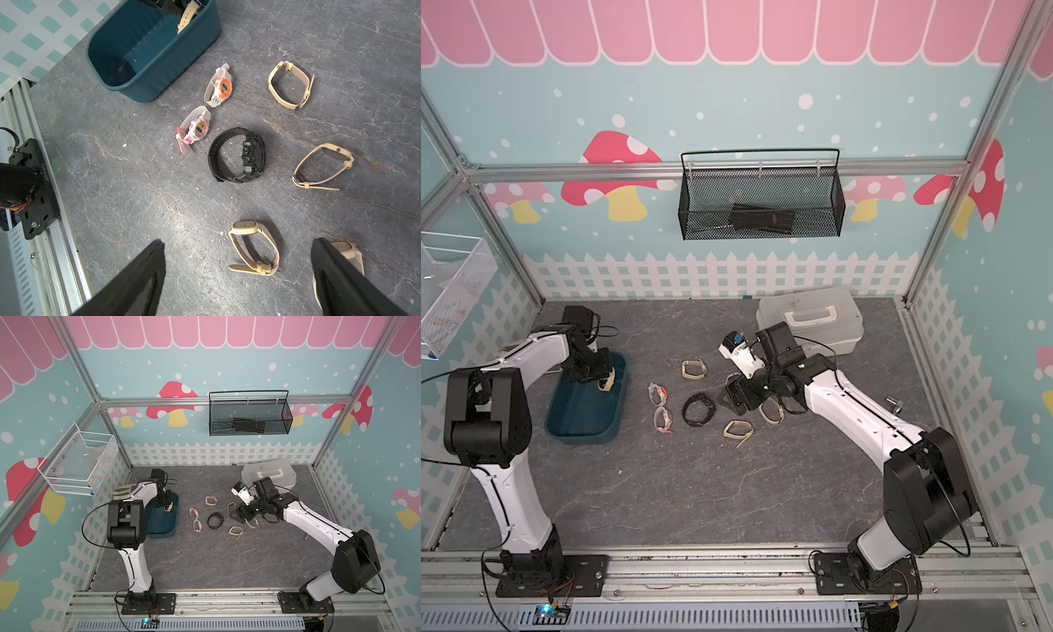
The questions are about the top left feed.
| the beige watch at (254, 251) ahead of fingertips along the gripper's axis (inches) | 4 |
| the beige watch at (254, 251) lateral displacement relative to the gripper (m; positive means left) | -0.02 |
